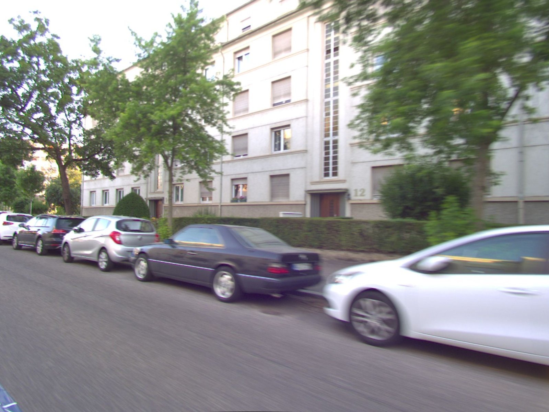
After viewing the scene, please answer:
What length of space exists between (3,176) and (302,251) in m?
39.9

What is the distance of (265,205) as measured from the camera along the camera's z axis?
22235 millimetres

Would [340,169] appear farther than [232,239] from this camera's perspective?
Yes

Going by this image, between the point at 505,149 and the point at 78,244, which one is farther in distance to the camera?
the point at 505,149

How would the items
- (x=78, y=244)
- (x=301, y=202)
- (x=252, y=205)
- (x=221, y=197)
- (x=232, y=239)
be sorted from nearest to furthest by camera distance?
(x=232, y=239)
(x=78, y=244)
(x=301, y=202)
(x=252, y=205)
(x=221, y=197)

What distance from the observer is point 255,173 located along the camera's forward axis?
22978 millimetres

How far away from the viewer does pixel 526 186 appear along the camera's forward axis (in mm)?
14201

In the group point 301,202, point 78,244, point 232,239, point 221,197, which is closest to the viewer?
point 232,239

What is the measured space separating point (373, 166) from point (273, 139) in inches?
283

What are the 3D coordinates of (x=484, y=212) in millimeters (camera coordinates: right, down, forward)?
(4741, 142, 8068)

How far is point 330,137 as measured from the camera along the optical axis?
20.1 meters

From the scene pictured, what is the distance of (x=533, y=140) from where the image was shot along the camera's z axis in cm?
1409

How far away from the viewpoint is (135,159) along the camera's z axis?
15.8m

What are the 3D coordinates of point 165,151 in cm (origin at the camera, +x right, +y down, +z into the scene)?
(-445, -215, 1368)

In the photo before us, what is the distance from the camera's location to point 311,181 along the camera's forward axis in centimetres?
2041

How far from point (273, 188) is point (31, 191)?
21921mm

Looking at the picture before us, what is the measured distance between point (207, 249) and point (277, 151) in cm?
1646

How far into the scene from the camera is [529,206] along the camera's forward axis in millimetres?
14101

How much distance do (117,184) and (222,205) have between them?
16.1 metres

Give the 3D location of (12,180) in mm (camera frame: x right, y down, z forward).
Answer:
(-26805, -2532, 33397)

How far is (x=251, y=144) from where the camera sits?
2325cm

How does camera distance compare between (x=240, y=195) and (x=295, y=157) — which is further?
(x=240, y=195)

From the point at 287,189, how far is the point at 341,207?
3.82m
